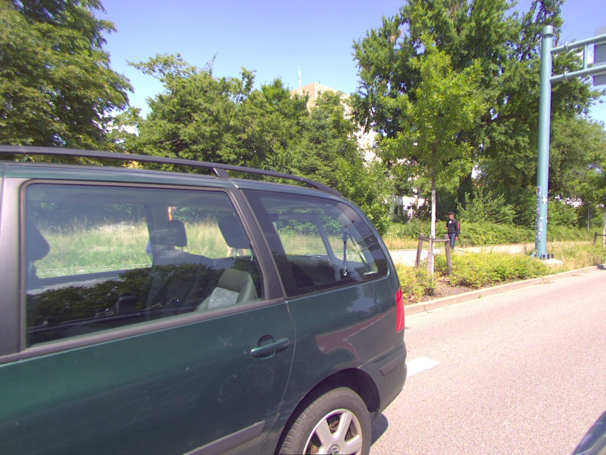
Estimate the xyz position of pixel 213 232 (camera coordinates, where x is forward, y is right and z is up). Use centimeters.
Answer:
(168, -40, -2)

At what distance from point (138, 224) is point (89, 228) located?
11.6 inches

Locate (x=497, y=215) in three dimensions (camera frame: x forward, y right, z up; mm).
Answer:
(23141, 12180, 707)

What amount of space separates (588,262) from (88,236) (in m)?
15.7

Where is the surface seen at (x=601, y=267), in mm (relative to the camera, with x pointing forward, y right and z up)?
(13005, 10615, -1371)

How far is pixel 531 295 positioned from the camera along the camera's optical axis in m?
7.94

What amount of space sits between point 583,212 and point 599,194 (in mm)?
23302

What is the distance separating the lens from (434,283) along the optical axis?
24.5 feet

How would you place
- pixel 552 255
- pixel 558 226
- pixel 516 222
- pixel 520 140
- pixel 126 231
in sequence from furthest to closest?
pixel 558 226 > pixel 516 222 > pixel 520 140 > pixel 552 255 > pixel 126 231

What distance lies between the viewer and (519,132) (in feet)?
73.7

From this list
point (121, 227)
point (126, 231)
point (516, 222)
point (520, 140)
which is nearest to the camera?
point (121, 227)

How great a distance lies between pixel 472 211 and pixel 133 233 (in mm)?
23223

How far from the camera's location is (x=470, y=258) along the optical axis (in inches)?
372

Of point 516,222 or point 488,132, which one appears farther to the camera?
point 516,222

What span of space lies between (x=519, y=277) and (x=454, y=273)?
8.54 feet

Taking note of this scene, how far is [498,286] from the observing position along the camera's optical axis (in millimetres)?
8385

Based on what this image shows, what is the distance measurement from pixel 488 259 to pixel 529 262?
141 centimetres

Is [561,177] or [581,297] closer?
[581,297]

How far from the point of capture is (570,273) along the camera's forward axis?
442 inches

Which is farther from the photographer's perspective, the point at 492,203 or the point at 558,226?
the point at 558,226

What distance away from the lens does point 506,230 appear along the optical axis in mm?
22480

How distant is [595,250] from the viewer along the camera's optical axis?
14.3m

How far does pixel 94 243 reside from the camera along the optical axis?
142 cm
